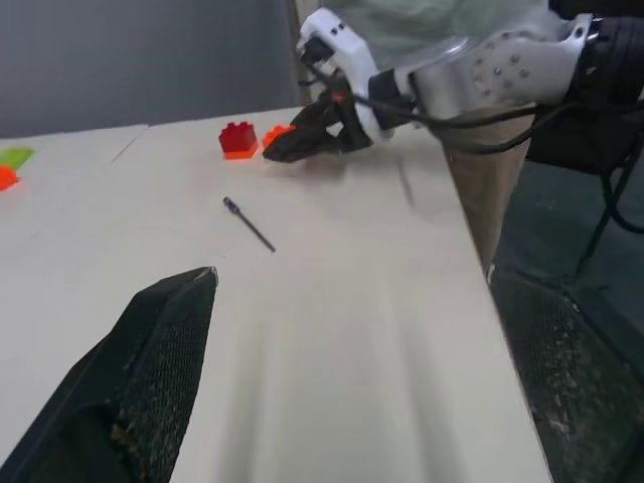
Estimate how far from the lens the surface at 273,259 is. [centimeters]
28.6cm

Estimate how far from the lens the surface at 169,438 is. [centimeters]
7.1cm

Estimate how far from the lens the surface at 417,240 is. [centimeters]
28.4cm

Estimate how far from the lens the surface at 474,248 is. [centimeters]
27.1cm

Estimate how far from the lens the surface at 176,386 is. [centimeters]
7.4cm

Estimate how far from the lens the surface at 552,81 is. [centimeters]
26.8cm

